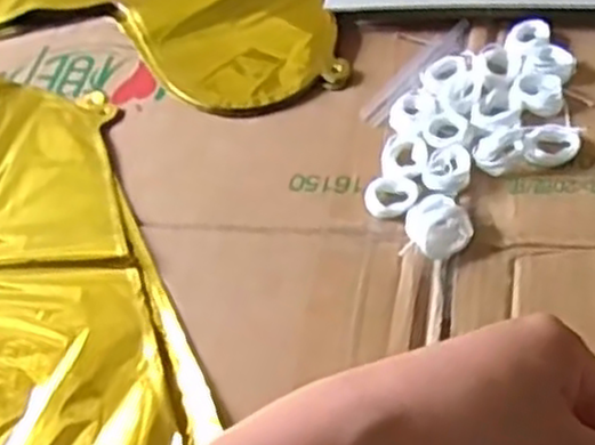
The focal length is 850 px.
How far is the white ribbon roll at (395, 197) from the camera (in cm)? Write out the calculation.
Opposite edges: (363, 197), (419, 197)
Physical size: about 3.0 cm
Size in the image = 419 - 363 = 56 px
Distance = focal length * physical size / size in the image = 850 * 3.0 / 56 = 45.5 cm
